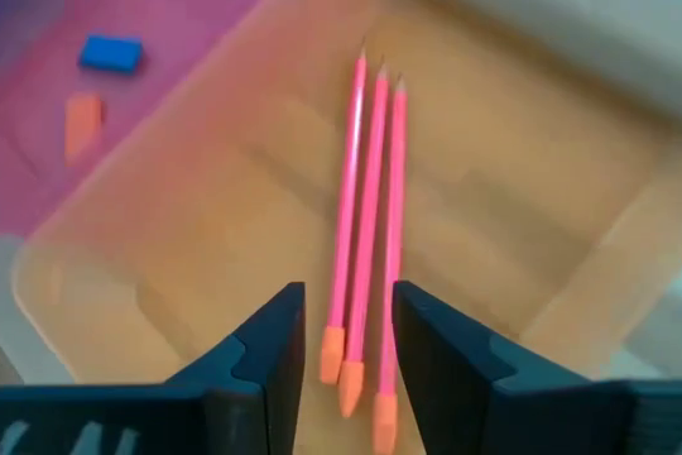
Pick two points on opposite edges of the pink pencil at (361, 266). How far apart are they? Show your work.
True size ≈ 18.0 cm
Edges: (348, 416), (378, 75)
Apparent size = √((378 − 348)² + (416 − 75)²) = 342 px
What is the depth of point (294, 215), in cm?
22.4
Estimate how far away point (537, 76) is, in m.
0.216
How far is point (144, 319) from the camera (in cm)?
22.5
